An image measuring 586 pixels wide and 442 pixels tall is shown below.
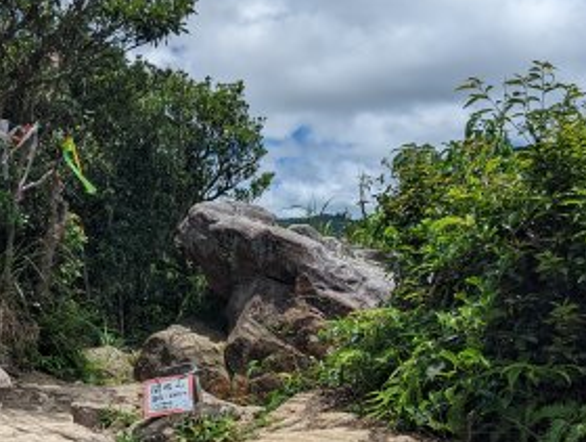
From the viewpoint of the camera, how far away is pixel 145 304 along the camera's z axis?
10.2 m

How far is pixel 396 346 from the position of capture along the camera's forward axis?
15.1ft

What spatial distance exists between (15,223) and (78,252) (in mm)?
1776

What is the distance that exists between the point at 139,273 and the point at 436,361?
6567 mm

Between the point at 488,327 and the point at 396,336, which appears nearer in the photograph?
the point at 488,327

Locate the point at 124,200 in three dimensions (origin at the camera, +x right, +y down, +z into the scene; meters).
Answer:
(-2.12, -0.26, 10.26)

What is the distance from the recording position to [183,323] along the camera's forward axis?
9.21m

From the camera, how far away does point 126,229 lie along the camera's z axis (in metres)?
10.1

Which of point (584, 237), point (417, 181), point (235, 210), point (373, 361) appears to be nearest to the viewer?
point (584, 237)

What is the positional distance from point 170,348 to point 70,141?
2.00 metres

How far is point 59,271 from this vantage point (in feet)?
25.8

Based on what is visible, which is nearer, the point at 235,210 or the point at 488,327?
the point at 488,327

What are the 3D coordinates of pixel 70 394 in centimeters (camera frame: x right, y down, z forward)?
(-165, 128, 591)

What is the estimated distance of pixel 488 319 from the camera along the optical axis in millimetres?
3934

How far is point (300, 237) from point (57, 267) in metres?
2.42

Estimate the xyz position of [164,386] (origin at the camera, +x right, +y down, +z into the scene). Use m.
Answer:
(-0.71, 0.91, 4.46)

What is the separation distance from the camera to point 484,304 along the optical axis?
158 inches

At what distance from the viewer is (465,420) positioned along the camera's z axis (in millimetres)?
3807

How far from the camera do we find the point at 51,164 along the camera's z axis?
296 inches

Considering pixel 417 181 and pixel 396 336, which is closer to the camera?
pixel 396 336

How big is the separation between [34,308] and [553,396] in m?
5.20

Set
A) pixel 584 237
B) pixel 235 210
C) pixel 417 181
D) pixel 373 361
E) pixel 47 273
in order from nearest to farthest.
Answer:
pixel 584 237
pixel 373 361
pixel 417 181
pixel 47 273
pixel 235 210

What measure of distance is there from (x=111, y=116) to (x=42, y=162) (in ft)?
3.90
